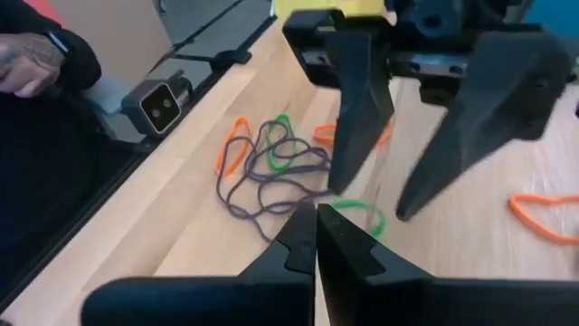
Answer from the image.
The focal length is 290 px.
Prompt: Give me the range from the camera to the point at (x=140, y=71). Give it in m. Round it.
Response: 2.15 m

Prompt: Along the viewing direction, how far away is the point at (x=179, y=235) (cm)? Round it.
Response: 24 cm

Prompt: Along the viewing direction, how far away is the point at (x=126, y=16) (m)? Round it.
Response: 1.99 m

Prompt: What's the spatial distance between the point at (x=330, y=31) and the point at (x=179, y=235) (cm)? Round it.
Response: 19 cm

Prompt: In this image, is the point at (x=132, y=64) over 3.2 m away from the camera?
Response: no

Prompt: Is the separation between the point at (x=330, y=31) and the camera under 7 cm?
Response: no

